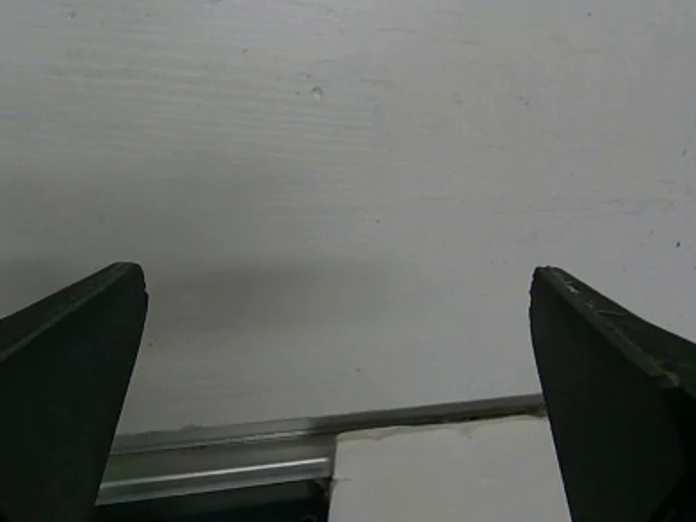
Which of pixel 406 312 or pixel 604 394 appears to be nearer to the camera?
pixel 604 394

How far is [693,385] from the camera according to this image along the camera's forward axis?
0.271 feet

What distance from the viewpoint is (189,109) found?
0.23 m

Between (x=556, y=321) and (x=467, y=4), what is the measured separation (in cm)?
15.3

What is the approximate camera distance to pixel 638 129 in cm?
28.5

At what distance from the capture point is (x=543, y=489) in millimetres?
344

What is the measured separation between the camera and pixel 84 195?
0.754ft

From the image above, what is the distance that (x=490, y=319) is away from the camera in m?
0.30

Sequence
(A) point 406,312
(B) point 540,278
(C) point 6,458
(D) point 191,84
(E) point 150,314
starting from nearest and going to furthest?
1. (C) point 6,458
2. (B) point 540,278
3. (D) point 191,84
4. (E) point 150,314
5. (A) point 406,312

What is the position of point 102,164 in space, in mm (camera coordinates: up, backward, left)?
(32, -227, 80)

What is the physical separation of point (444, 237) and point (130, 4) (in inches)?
5.63

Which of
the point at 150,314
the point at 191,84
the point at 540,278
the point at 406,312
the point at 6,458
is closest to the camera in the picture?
the point at 6,458

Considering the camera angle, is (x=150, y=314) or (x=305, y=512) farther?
(x=305, y=512)

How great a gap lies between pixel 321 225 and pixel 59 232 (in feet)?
0.29

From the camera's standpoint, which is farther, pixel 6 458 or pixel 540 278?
pixel 540 278

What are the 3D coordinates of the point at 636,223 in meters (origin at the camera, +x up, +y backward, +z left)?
(0.017, -0.304, -0.127)

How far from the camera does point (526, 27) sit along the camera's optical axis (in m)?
0.25

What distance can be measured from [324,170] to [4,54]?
0.11 m

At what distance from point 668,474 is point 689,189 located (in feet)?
0.84

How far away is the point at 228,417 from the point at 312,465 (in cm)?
4.3

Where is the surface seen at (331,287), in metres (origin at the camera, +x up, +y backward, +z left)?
(-0.010, -0.271, 0.006)

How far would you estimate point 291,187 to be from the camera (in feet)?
0.82

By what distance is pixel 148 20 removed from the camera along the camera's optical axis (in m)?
0.21
